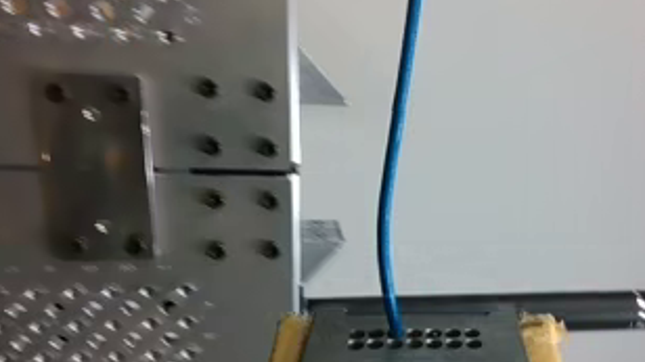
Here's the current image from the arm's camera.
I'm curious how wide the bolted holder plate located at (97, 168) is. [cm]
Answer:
Maybe 5.4 centimeters.
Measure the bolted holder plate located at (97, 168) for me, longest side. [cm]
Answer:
Maybe 9.7 centimeters.
